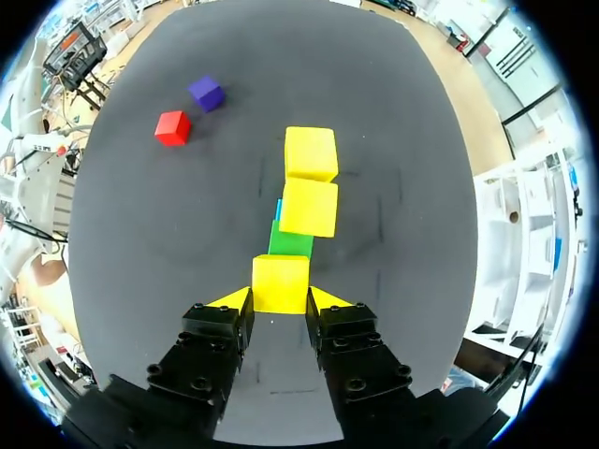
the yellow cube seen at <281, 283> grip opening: 0.028 m
